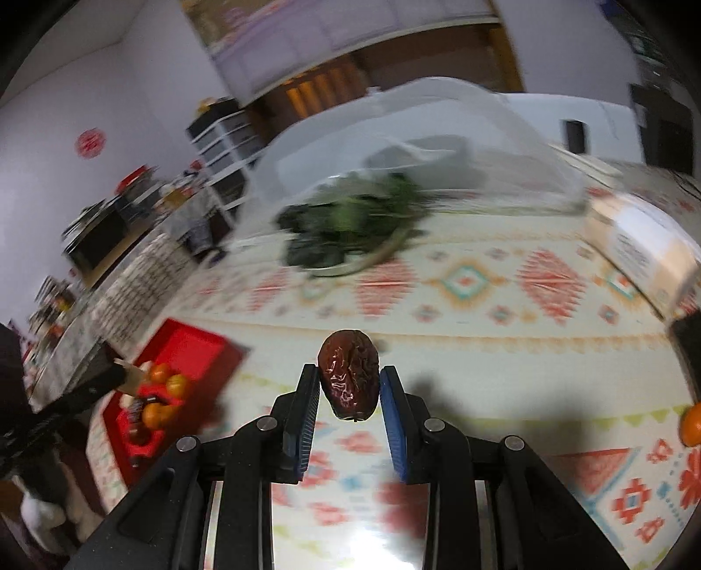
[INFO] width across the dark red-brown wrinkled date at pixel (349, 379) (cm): 2.6
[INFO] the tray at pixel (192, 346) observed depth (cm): 36.4
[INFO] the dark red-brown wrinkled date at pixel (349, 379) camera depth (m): 0.109
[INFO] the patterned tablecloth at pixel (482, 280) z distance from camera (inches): 9.6
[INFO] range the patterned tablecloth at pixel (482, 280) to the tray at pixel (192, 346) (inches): 15.8
